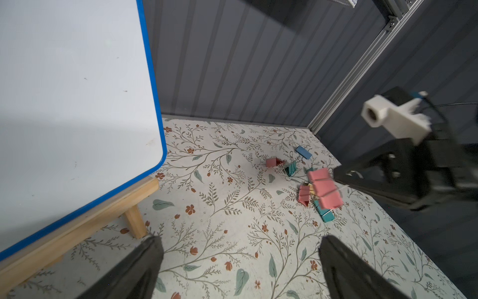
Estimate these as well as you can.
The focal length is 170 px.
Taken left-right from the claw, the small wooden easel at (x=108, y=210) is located 12 cm left.
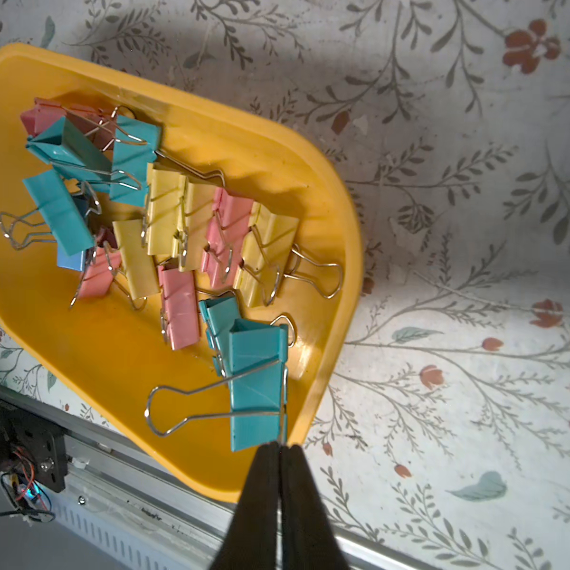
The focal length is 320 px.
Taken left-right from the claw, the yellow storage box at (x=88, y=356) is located 13 cm left.
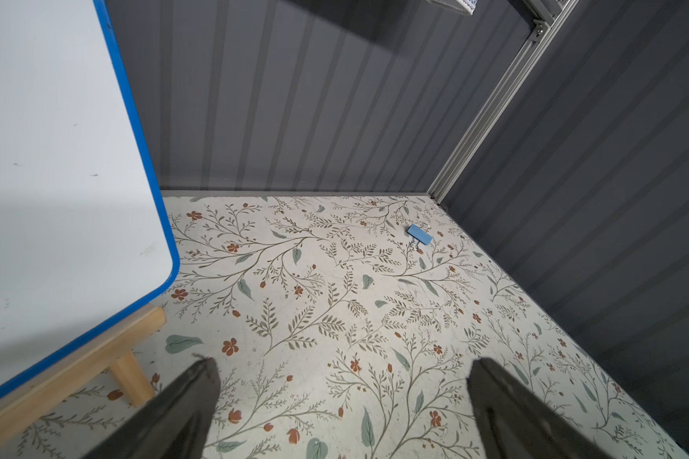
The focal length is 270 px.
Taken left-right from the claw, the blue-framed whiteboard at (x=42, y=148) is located 15 cm left.
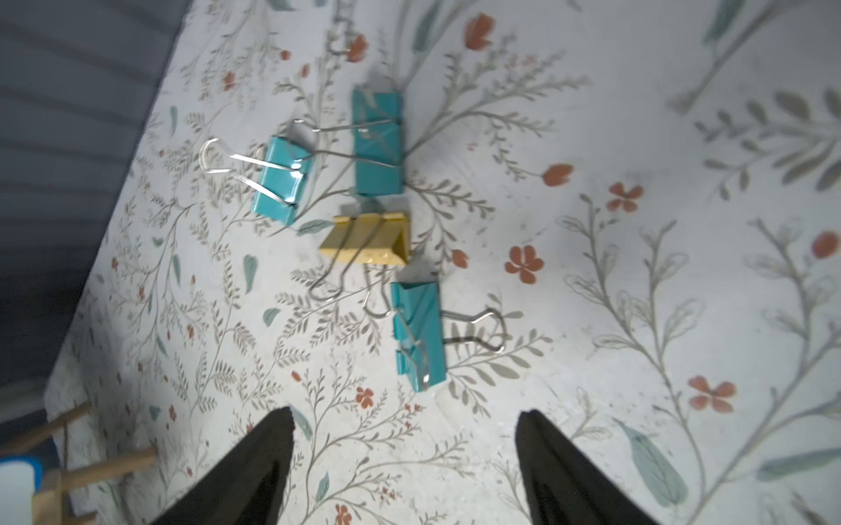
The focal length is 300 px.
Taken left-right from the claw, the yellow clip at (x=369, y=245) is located 2 cm left.
